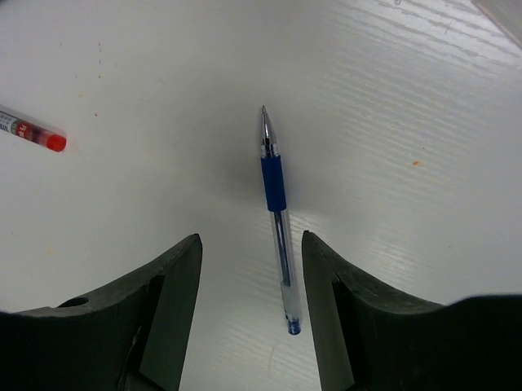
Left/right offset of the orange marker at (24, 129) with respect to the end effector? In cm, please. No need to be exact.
left 13 cm
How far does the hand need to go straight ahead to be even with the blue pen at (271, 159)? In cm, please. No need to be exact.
4 cm
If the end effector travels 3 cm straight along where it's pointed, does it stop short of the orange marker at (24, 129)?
yes
